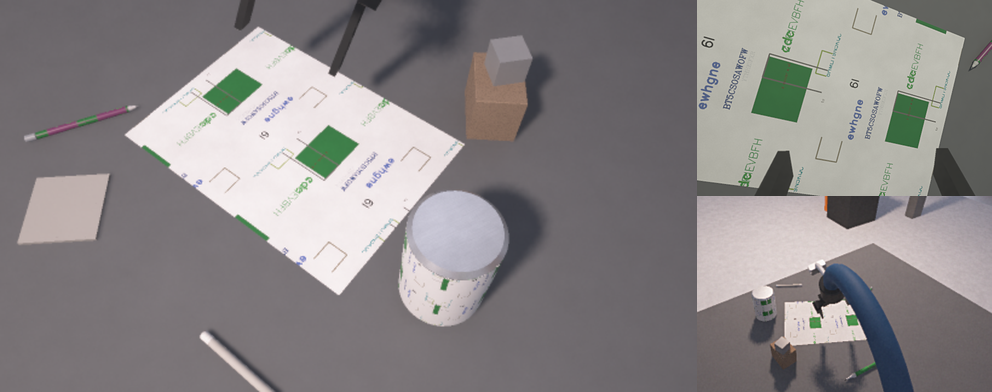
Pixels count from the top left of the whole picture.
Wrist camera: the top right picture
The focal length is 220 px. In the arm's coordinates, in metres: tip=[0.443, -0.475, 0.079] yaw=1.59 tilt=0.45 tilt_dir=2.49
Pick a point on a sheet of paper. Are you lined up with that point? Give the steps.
Sheet of paper: pixel (815, 83)
Spot straight below the gripper: (837, 128)
Gap right in the picture ≈ -0.021 m
Gap up in the picture ≈ 0.048 m
Picture right, in the arm's axes = (cos(yaw), sin(yaw)) = (cos(1.59), sin(1.59)) = (-0.019, 1.000)
Picture up, in the arm's axes = (-sin(yaw), cos(yaw)) = (-1.000, -0.019)
Move = gap right × picture right + gap up × picture up = -0.021 × (-0.019, 1.000) + 0.048 × (-1.000, -0.019) = (-0.048, -0.022) m
Goal = tip + move = (0.443, -0.475) + (-0.048, -0.022) = (0.395, -0.497) m
Length of the move = √((-0.048)² + (-0.022)²) = 0.053 m
Lined up (within 0.02 m)? 0.053 ≥ 0.02, so no
